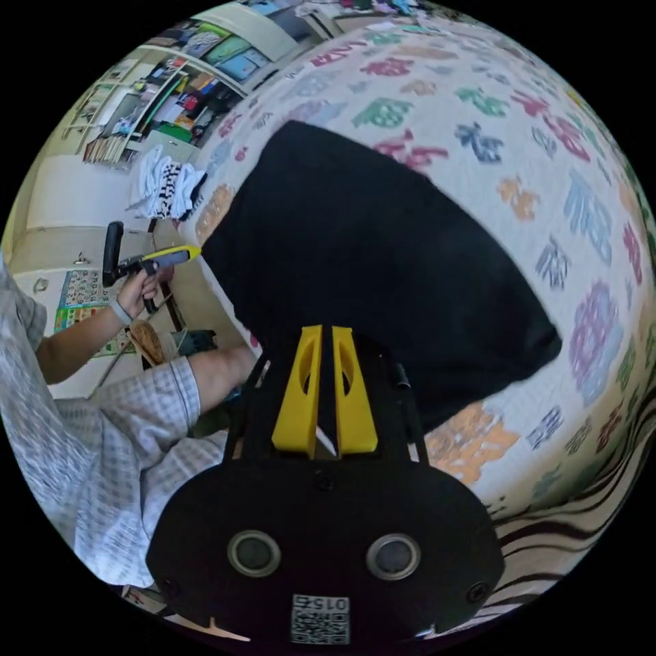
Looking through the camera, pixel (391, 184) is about 21 cm away.
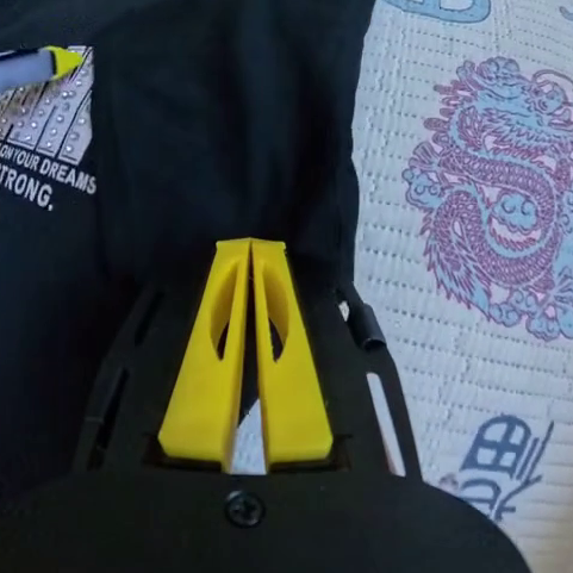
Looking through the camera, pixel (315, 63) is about 17 cm away.
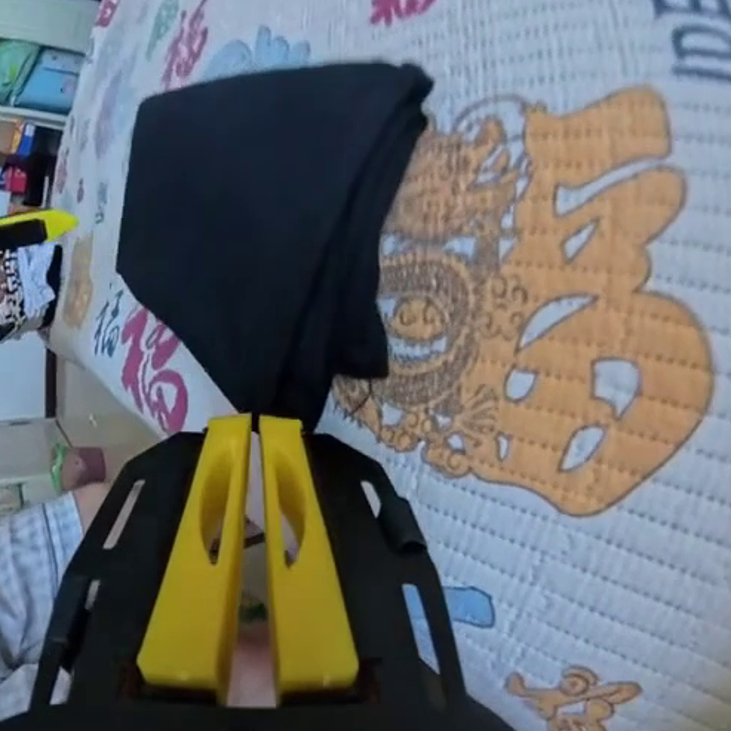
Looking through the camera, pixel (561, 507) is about 15 cm away.
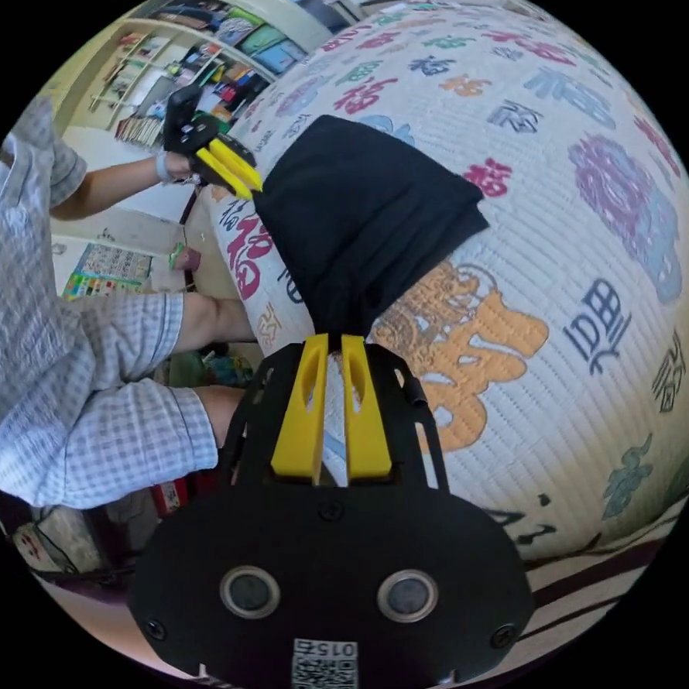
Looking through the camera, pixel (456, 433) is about 16 cm away.
